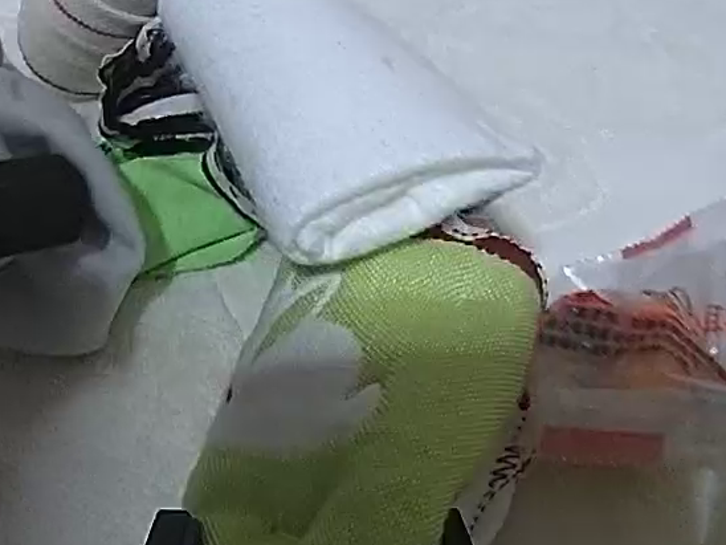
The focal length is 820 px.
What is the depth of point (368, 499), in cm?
10.6
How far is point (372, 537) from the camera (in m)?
0.103
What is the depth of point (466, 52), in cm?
25.1
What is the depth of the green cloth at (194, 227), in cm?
19.8
